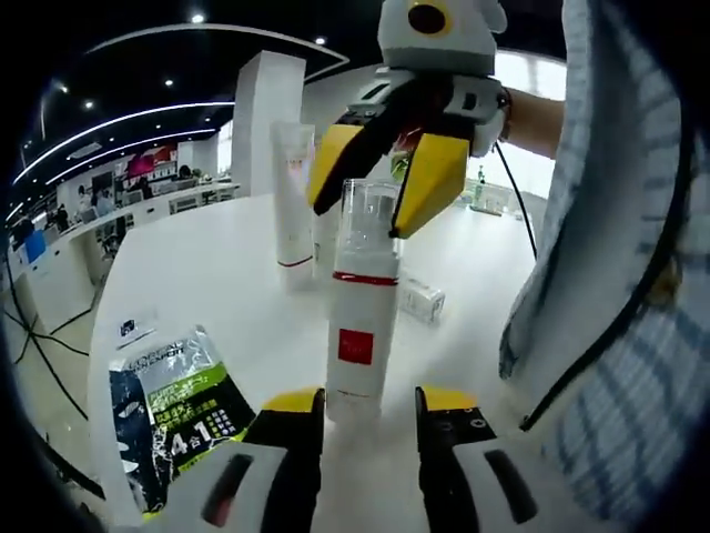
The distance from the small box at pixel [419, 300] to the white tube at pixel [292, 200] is 16.1 centimetres.
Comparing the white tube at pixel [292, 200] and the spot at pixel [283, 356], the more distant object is the white tube at pixel [292, 200].
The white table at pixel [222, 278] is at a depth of 27.3 centimetres.
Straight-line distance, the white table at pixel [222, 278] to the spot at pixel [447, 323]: 28.3 centimetres.
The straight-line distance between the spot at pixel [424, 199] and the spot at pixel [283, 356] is 15.5 centimetres.
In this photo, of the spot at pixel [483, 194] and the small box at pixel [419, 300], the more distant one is the spot at pixel [483, 194].
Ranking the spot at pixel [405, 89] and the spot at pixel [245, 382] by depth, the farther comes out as the spot at pixel [245, 382].
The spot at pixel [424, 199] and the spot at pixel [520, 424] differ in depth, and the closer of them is the spot at pixel [424, 199].
